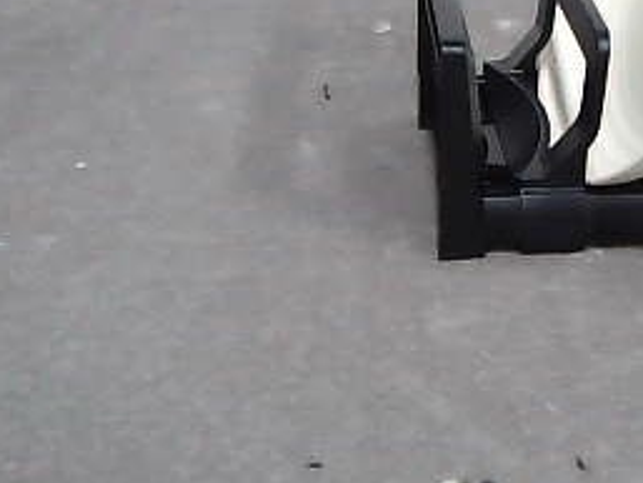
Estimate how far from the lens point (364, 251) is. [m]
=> 0.401 m
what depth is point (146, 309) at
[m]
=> 0.377 m
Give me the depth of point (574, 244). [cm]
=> 39.5 cm
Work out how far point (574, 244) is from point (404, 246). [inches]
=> 2.4 in
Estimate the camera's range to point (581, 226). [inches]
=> 15.4 in
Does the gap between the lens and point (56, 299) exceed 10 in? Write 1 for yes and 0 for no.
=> 1
